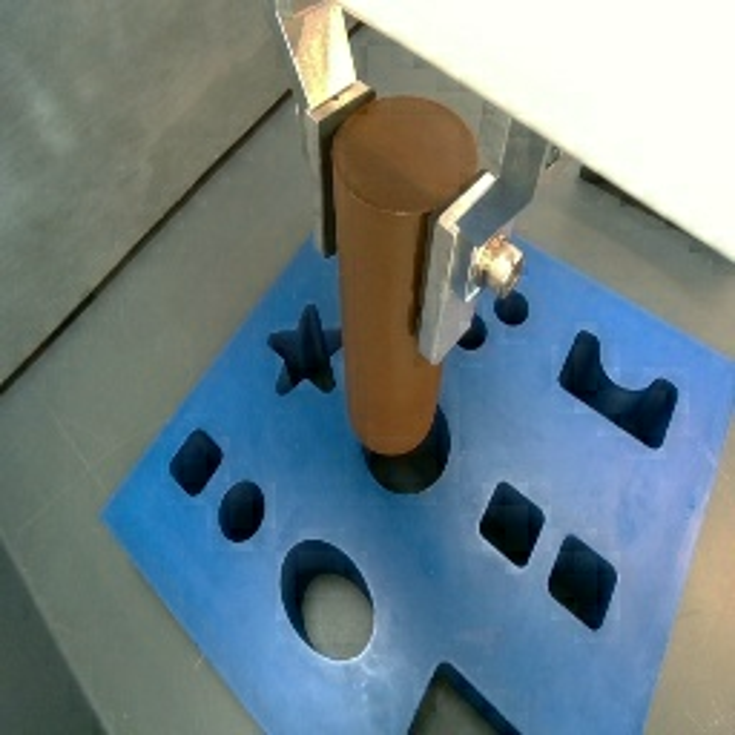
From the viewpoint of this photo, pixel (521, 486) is 20.6 cm away.
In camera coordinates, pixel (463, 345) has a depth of 26.1 cm.
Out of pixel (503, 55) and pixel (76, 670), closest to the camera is pixel (503, 55).
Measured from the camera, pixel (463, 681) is 18.6 cm away.
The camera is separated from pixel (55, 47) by 32.2 cm.
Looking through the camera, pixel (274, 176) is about 38.1 cm away.
